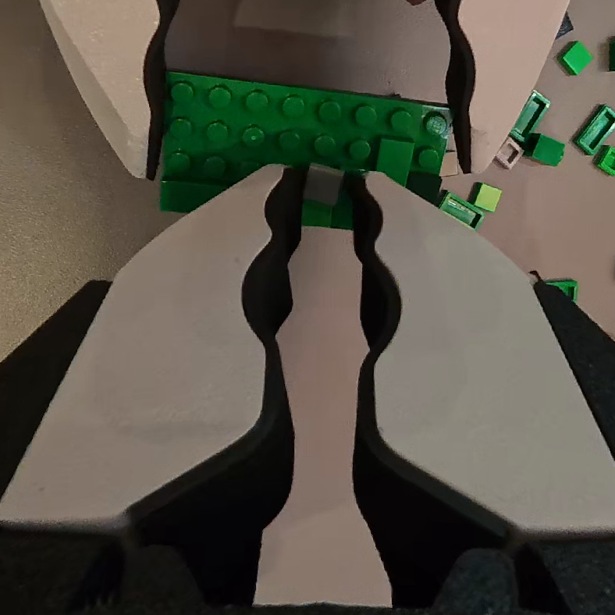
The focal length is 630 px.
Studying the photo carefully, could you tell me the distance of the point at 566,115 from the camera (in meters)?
0.199

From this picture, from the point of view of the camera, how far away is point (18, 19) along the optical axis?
0.164 metres

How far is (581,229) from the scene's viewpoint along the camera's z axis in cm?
21.3

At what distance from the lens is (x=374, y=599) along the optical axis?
24.1cm

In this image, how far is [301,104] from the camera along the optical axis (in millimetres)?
132
